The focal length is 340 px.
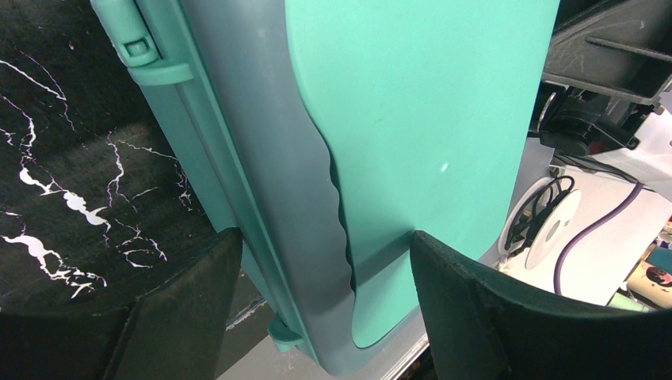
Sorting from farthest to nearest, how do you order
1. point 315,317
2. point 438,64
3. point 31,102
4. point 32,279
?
point 32,279 > point 31,102 > point 315,317 > point 438,64

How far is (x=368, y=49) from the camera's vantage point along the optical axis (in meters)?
0.093

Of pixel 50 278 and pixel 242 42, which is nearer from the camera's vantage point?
pixel 242 42

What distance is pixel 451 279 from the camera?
98mm

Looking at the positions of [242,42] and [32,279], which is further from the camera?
[32,279]

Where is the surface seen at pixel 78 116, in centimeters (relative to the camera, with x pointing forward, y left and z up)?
(18.4, 13.7, 4.2)

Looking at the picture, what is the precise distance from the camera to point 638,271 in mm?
2372

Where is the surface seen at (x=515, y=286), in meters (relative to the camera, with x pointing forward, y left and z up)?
(0.082, -0.045, -0.023)

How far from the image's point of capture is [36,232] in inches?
7.70

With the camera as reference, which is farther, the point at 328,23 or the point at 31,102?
the point at 31,102

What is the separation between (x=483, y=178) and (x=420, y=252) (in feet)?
0.213

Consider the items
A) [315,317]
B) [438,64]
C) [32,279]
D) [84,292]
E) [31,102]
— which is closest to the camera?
[438,64]

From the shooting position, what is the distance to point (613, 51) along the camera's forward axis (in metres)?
0.184

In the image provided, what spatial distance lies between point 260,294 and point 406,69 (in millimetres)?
293

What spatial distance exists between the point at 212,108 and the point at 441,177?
0.096 metres

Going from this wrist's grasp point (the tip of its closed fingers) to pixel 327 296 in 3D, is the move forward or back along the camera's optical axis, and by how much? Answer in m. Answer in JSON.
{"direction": "back", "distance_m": 0.018}

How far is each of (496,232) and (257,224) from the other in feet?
0.547

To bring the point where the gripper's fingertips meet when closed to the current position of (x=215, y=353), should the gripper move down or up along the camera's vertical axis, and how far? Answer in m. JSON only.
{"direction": "down", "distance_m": 0.037}

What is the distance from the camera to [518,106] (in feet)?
0.532

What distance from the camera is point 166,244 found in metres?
0.251

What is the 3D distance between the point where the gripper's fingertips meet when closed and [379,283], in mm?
33

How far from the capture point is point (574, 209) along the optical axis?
30.18 inches

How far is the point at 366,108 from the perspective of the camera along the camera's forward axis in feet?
0.332

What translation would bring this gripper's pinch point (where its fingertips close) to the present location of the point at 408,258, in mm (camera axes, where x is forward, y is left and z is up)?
(6, -38, -12)

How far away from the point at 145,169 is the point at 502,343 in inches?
8.63

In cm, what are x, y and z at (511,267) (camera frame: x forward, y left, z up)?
(81.9, -43.7, -18.0)

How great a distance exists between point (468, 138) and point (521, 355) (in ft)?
0.330
